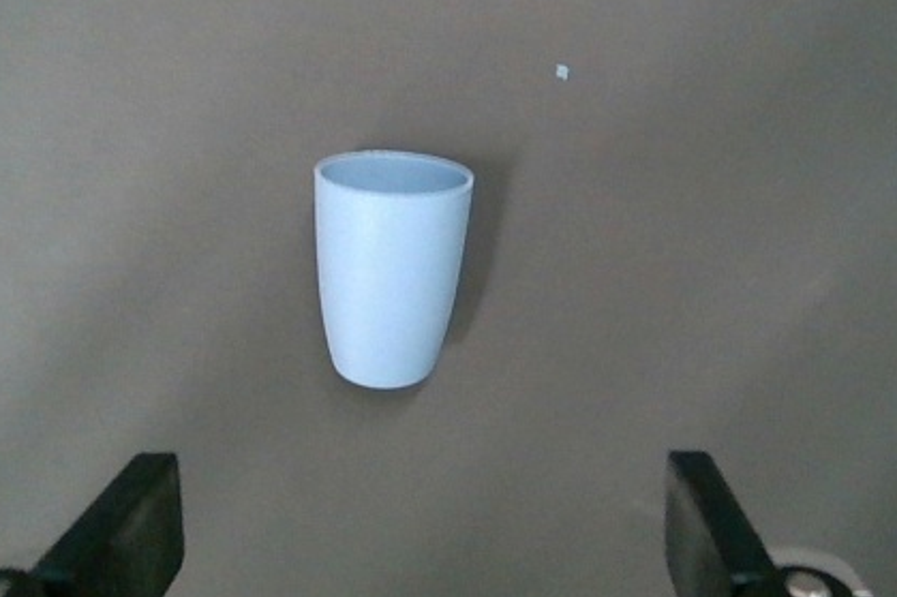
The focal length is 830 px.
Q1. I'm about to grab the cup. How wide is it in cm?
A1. 7.3

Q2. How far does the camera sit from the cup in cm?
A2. 40.2

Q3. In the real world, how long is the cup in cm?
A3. 12.6

